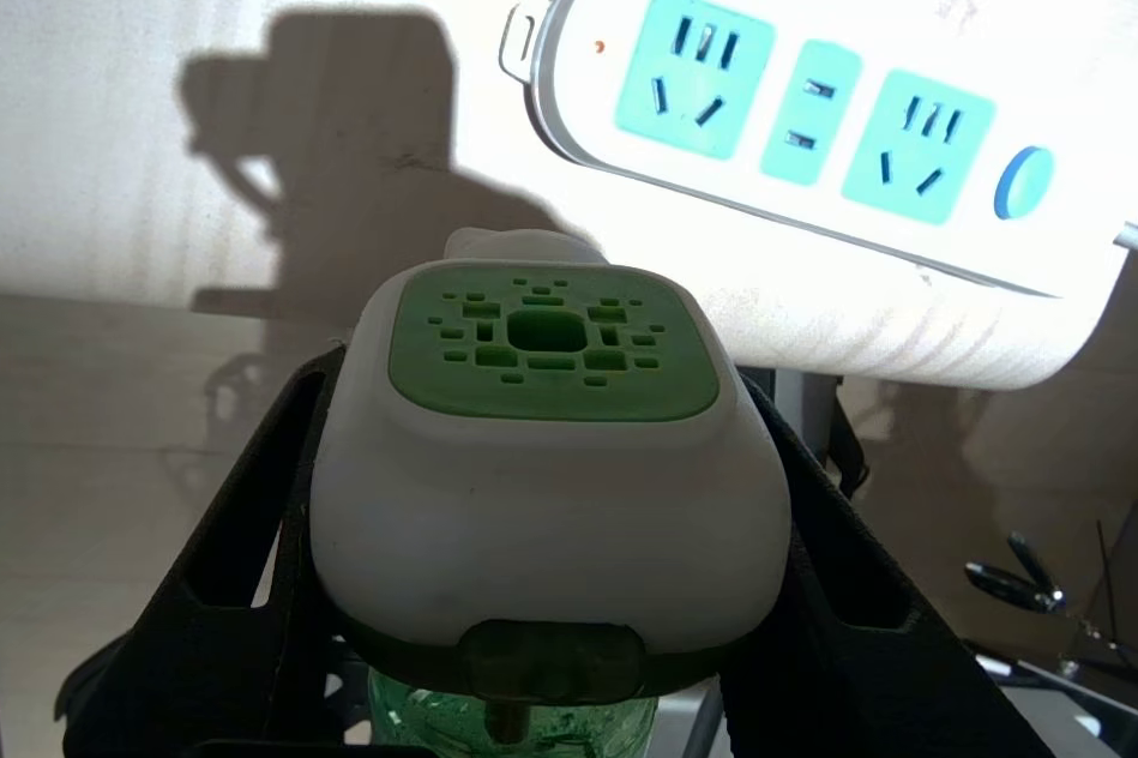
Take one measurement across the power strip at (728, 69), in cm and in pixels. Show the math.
Real span ~ 17.4 cm
Edge pixels: (519, 8), (1114, 184)
Span in pixels = sqrt((1114 - 519)**2 + (184 - 8)**2) = 620 px
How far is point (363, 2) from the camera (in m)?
0.209
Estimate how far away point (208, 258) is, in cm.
23.3
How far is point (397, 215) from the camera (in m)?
0.232
